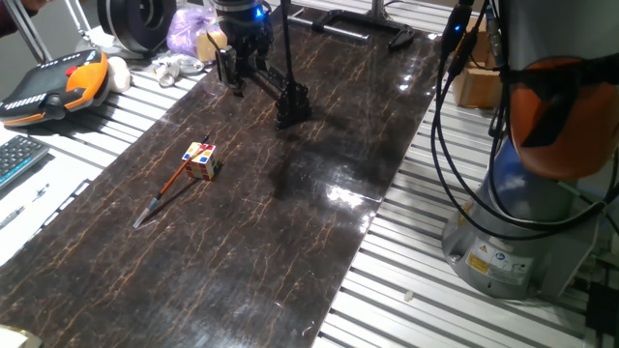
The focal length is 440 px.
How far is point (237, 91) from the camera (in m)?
0.786
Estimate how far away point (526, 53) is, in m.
0.472
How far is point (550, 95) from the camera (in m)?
0.465
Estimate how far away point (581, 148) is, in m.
0.468
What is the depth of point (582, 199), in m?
0.511
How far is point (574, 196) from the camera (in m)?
0.508
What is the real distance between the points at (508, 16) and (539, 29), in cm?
4.3
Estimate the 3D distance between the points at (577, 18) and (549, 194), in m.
0.197
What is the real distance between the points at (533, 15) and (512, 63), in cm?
5.5
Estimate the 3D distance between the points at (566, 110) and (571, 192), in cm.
10.1
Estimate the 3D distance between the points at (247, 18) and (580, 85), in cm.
47.6
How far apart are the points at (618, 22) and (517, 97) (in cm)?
11.1
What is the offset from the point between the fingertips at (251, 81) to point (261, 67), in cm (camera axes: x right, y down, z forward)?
1.6, -3.3, 2.3
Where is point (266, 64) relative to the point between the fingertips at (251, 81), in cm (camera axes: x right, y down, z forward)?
2.6, -3.5, 1.2
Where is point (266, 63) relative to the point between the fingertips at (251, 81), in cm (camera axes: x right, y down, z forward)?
2.6, -3.7, 1.0
